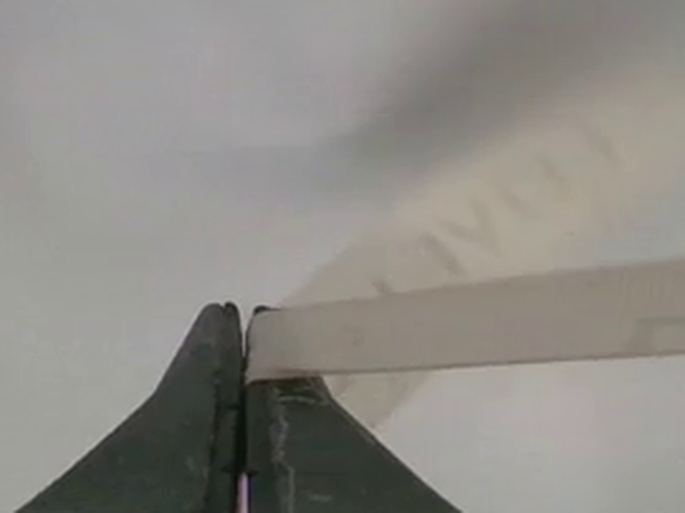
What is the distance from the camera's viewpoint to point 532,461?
22.2 centimetres

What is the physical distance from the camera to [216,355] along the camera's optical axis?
0.122m

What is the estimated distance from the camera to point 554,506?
8.92 inches

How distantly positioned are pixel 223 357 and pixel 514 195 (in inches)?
3.66

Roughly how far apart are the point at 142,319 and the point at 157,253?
0.052 feet

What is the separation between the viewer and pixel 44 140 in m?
0.210

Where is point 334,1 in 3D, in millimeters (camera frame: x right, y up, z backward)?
(-2, 45, -190)

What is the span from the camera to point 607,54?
0.187m

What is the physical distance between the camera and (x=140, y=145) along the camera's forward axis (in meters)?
0.207

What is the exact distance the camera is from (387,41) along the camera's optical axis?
0.629 ft

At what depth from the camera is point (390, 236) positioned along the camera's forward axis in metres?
0.207

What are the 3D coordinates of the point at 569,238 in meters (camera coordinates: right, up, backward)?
(0.041, 0.003, -0.202)

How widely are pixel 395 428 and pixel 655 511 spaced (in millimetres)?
54

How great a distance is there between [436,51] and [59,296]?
94 mm

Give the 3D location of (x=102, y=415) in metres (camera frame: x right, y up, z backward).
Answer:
(-0.053, -0.034, -0.235)

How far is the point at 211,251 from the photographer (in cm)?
21.4
